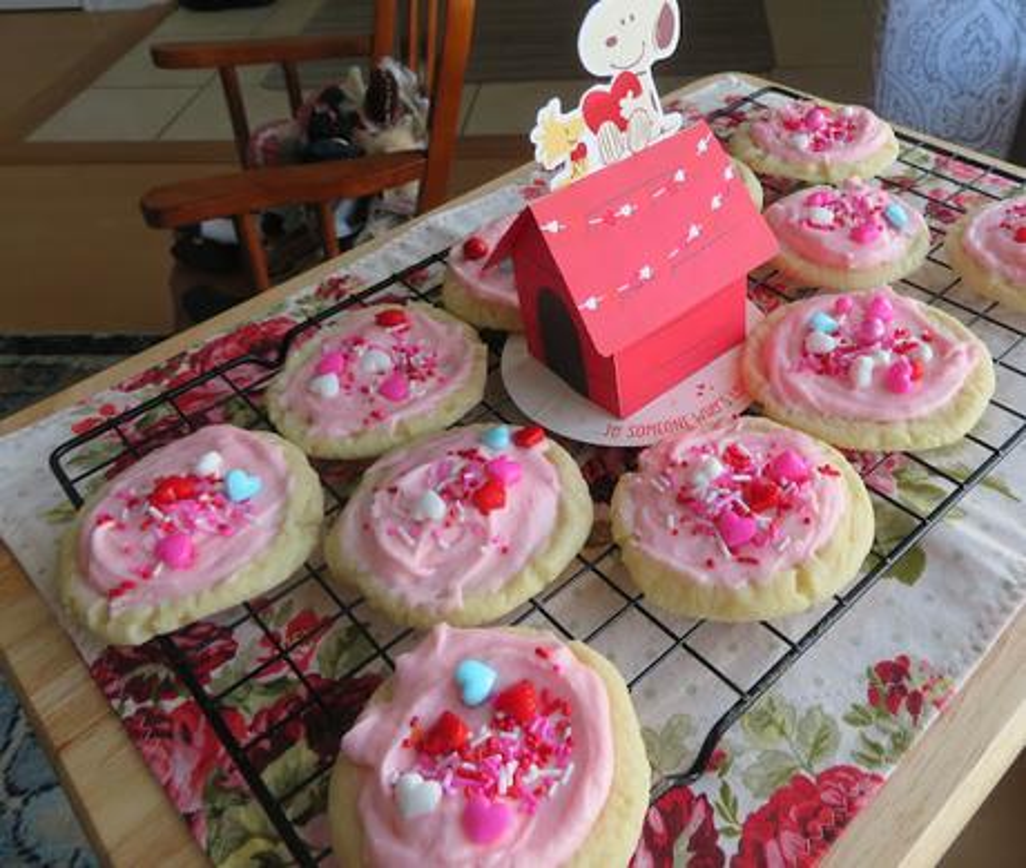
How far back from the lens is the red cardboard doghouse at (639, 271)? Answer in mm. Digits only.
498
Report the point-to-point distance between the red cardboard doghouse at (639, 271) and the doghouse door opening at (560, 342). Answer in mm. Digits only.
44
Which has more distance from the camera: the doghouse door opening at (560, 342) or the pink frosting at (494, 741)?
doghouse door opening
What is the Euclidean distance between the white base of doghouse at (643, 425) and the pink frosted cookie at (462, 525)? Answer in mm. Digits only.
79
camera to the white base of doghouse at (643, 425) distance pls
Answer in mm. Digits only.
515
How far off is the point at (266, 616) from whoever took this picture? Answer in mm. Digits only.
479
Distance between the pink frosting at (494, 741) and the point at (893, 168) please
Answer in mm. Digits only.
336
